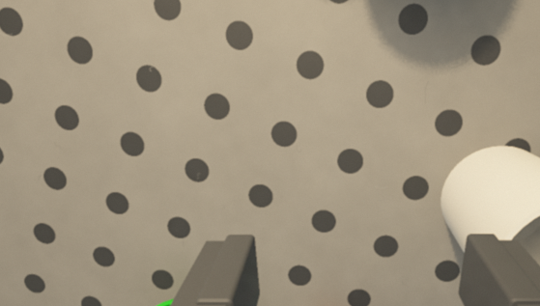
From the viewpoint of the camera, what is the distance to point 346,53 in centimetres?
27.4

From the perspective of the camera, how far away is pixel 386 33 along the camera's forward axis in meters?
0.264

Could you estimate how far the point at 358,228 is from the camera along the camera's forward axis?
30.4cm

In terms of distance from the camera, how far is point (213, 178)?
12.68 inches

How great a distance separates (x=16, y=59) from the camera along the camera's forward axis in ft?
1.096

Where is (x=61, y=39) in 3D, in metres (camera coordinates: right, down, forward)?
(-0.162, -0.090, 0.321)

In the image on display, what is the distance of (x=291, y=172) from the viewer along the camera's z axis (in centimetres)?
30.6

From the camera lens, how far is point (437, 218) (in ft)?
0.942

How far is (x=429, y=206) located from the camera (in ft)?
0.939

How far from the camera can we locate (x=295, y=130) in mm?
297
